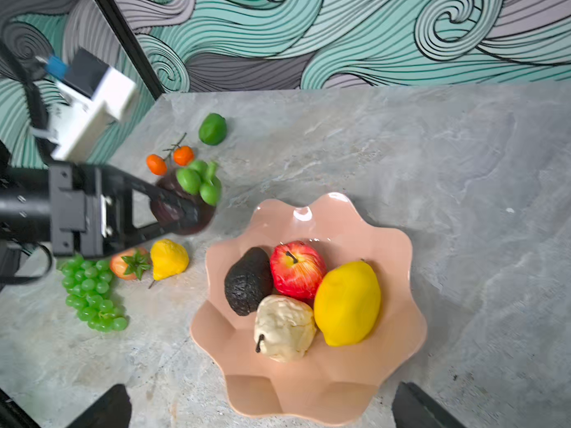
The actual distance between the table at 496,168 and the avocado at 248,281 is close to 36.8 centimeters.
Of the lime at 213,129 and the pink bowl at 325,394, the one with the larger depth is the lime.
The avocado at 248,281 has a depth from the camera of 31.4 centimeters.
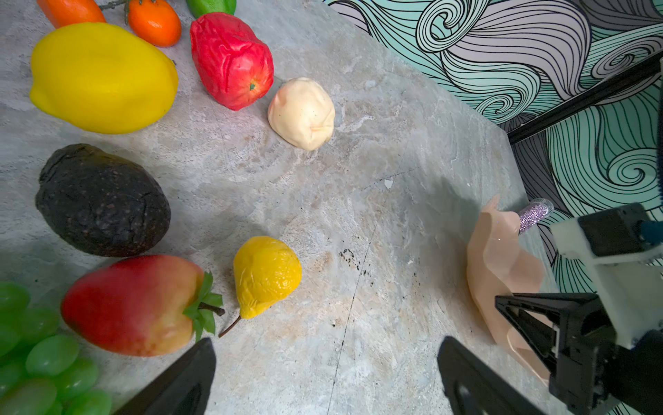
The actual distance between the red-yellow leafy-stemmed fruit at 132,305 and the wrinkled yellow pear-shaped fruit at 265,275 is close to 7.5 centimeters.
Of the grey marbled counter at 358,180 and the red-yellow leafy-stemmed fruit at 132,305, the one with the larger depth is the grey marbled counter.
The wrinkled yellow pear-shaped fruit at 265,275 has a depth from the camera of 17.0 centimeters.
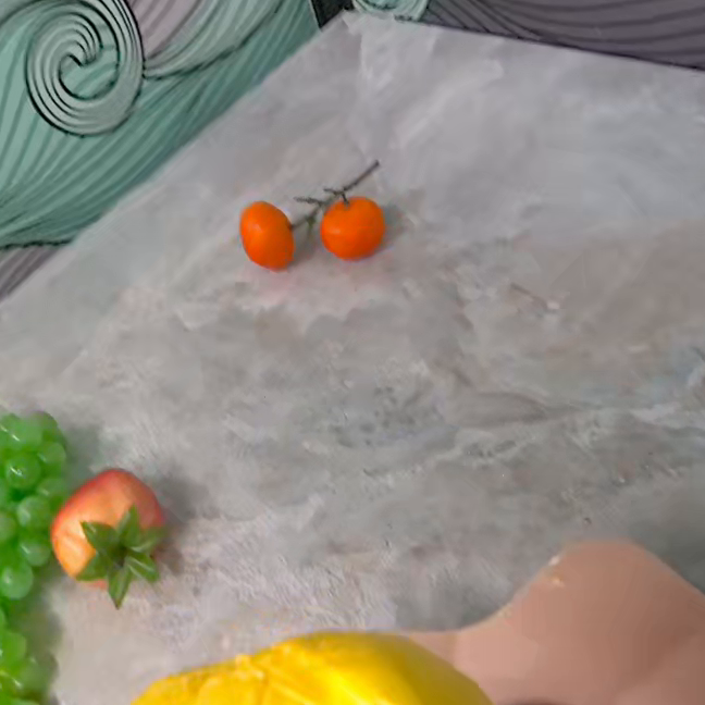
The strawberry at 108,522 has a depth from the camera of 36.7 centimeters.
